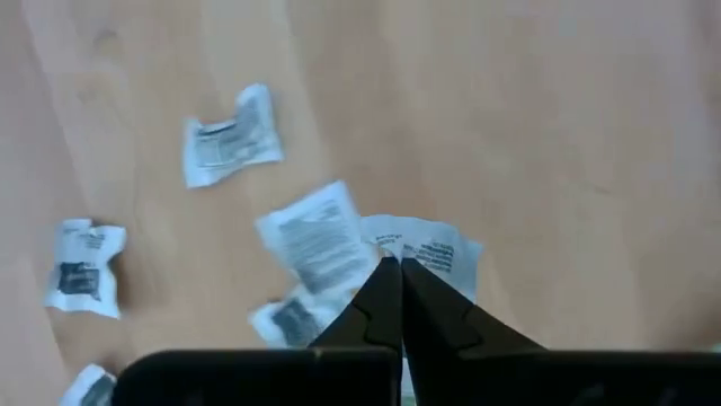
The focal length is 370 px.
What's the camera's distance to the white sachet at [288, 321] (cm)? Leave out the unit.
19.7
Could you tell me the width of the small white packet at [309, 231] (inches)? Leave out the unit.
1.8
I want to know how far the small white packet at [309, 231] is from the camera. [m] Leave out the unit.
0.192
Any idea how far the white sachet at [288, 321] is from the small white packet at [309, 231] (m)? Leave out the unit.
0.051
